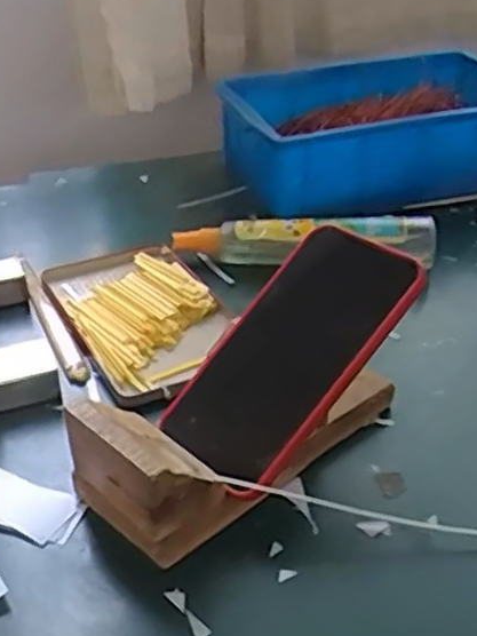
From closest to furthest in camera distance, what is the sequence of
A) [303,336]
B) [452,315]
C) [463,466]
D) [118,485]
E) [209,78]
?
[118,485], [463,466], [303,336], [452,315], [209,78]

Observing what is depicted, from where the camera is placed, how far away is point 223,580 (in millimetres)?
413

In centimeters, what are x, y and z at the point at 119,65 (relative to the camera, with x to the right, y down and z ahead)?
(-11.7, -24.1, 78.6)

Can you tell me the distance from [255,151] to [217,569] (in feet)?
1.51

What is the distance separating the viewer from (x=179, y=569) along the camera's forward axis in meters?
0.42

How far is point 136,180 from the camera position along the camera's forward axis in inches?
33.88

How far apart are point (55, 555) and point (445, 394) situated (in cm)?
28.5

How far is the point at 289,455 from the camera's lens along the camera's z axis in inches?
19.49

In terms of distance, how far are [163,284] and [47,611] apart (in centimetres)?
31.3

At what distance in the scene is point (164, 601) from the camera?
405 millimetres

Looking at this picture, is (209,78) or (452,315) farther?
(209,78)

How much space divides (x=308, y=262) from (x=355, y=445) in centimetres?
11.9

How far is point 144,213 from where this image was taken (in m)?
0.86

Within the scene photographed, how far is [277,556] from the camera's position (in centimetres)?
43.1

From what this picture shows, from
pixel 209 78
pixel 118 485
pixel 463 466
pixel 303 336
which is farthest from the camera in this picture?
pixel 209 78

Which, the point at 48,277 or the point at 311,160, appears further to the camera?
the point at 311,160

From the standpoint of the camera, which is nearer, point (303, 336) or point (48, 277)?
point (303, 336)

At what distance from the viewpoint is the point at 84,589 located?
41.0cm

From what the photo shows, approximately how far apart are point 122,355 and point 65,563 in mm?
184

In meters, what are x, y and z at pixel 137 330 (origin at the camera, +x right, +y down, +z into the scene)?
(-0.076, 0.010, 0.595)

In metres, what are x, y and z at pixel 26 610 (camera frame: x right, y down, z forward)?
(-0.110, 0.153, 0.399)

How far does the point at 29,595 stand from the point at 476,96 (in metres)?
0.66

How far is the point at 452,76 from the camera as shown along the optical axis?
2.912 ft
